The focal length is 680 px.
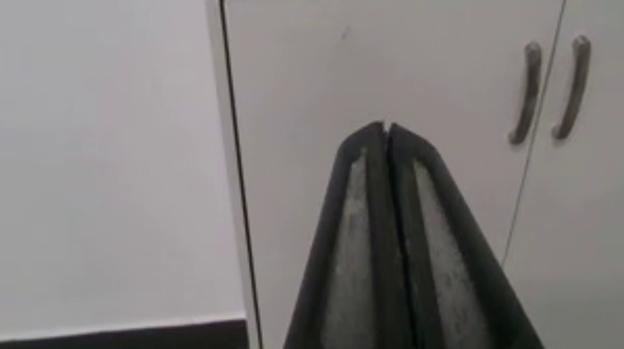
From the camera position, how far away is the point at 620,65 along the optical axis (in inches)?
19.66

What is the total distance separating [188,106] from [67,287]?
35.5cm

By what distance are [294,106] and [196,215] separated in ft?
1.479

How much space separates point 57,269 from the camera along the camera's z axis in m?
0.937

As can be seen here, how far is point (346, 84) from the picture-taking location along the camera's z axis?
1.563ft

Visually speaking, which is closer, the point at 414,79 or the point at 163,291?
the point at 414,79

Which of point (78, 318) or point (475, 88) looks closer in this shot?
point (475, 88)

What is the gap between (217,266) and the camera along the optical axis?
3.174 feet

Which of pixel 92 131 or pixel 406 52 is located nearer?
pixel 406 52

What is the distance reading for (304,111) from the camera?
487mm

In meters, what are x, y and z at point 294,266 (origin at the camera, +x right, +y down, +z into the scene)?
(-0.015, 0.080, 0.590)

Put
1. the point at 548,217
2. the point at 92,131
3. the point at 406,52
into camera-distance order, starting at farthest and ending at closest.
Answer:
the point at 92,131 → the point at 548,217 → the point at 406,52

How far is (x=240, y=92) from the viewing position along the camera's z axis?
1.533 ft

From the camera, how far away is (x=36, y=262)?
0.926 meters

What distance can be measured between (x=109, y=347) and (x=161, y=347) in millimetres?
77

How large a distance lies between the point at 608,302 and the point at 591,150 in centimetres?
21.9

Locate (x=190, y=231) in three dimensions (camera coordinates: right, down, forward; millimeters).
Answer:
(-162, 76, 915)

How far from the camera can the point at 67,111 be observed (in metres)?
0.776

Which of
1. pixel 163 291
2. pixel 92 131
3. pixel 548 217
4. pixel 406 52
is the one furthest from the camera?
pixel 163 291

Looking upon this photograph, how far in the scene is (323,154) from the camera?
20.31 inches

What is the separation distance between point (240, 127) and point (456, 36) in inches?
6.42

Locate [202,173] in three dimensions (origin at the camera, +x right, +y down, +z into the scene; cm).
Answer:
(-13.5, -0.1, 85.4)

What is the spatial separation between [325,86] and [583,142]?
8.82 inches
